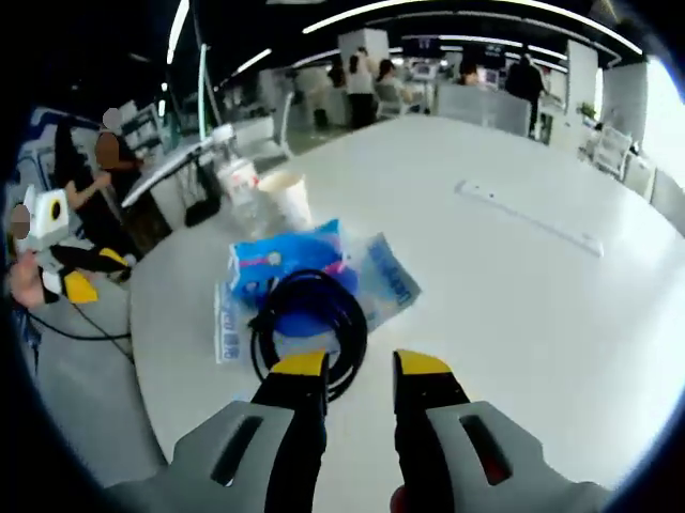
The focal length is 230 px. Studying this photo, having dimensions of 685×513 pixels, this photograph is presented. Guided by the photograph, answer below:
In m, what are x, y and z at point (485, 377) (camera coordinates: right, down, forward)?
(0.112, 0.107, 0.146)

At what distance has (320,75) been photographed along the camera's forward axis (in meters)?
3.408

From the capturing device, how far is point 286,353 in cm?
18.5

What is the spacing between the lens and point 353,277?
0.767ft

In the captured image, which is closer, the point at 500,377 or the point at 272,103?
the point at 500,377

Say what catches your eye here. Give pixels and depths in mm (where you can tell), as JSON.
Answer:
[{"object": "power strip", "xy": [529, 218], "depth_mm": 277}, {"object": "packets", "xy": [285, 265], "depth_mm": 246}, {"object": "cable", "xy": [311, 322]}]

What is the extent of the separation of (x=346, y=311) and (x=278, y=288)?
0.067 m

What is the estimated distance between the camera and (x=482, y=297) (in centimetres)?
20.4

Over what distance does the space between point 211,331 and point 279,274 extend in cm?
11.2

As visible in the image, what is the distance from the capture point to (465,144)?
522 millimetres

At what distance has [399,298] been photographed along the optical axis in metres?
0.200

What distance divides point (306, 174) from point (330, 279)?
35.2cm

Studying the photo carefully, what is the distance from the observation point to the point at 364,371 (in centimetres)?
17.2

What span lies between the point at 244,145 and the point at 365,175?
1653mm

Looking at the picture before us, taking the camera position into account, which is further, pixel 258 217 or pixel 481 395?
pixel 258 217

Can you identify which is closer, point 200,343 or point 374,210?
point 200,343

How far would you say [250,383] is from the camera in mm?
171

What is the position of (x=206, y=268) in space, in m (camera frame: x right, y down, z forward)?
(-0.228, 0.028, 0.299)
